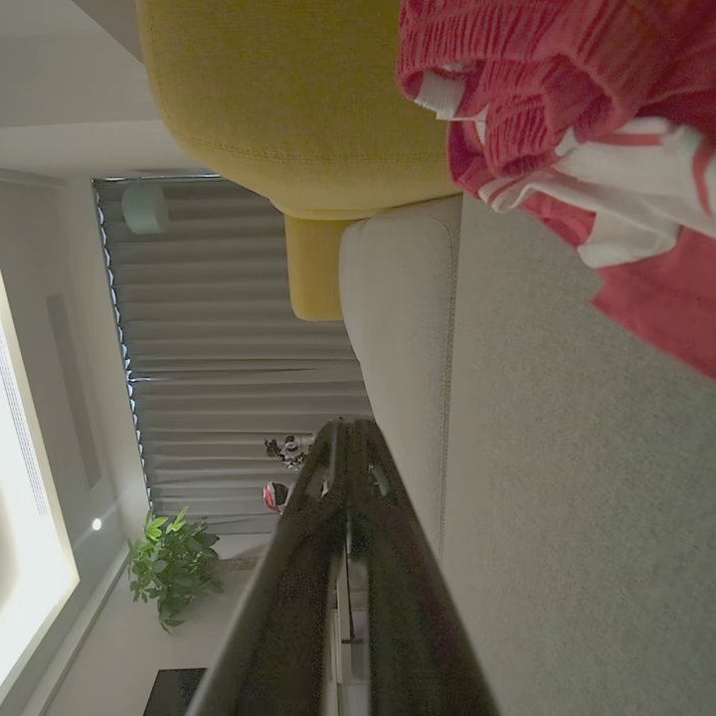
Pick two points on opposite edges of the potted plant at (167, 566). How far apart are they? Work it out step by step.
Actual span ≈ 69.3 cm
Edge pixels: (133, 593), (210, 533)
Apparent span = √((210 − 133)² + (593 − 533)²) = 98 px
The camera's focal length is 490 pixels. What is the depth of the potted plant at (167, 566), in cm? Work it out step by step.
Depth = focal length × actual span ÷ apparent span = 490 × 69.3 ÷ 98 = 346.5 cm
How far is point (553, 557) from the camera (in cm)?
23.8
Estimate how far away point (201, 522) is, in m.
3.857
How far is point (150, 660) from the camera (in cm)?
312.1
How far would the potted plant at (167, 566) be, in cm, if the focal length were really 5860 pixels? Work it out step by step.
Depth = focal length × actual span ÷ apparent span = 5860 × 69.3 ÷ 98 = 4143.9 cm
